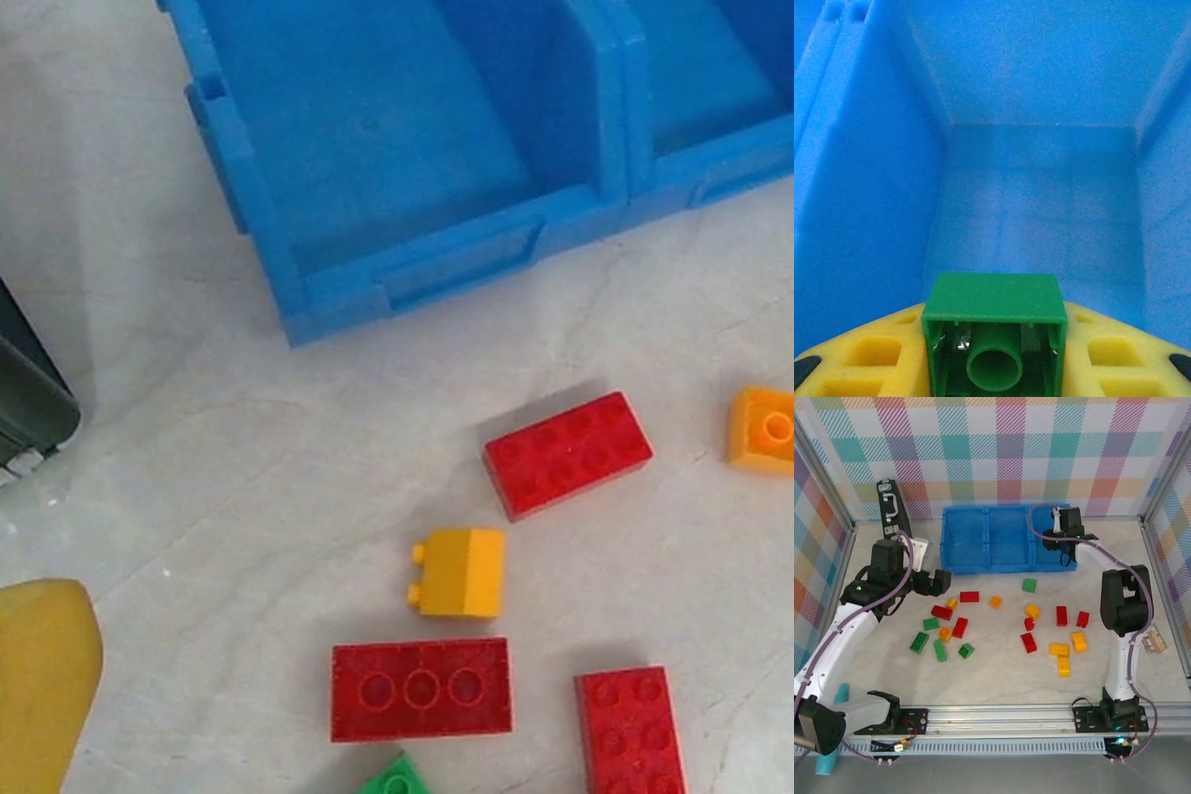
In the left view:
* **the red brick seen at (565, 450)_width (mm):** 33
* **the red brick seen at (565, 450) distance from lens (mm):** 333
* **true distance the yellow brick seen at (461, 572) to the red brick seen at (565, 450) (mm):** 67
